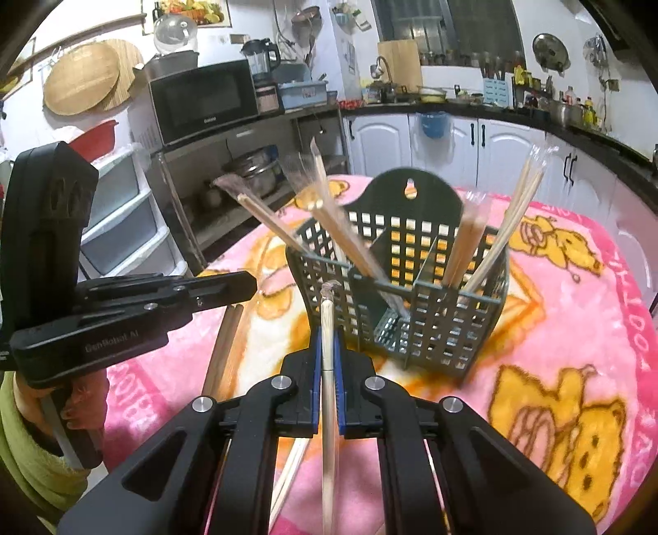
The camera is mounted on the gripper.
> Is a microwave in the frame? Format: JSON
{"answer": true}
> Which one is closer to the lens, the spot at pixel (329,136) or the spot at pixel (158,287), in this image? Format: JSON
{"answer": "spot at pixel (158,287)"}
